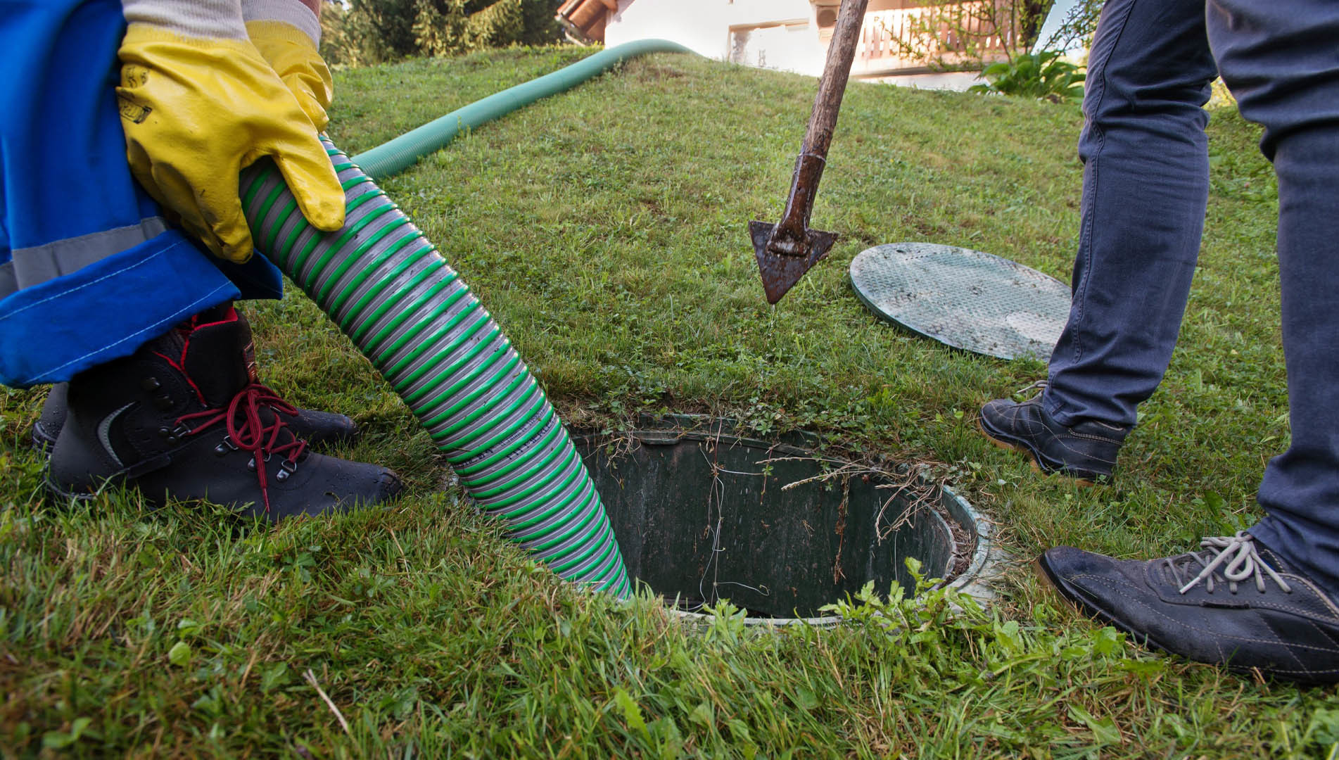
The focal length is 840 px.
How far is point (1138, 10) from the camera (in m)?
0.881
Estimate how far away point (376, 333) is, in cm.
73.8
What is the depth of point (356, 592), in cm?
64.4
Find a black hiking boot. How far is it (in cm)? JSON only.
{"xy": [200, 433], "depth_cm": 75.2}
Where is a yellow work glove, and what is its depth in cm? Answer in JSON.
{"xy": [216, 133], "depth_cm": 64.6}
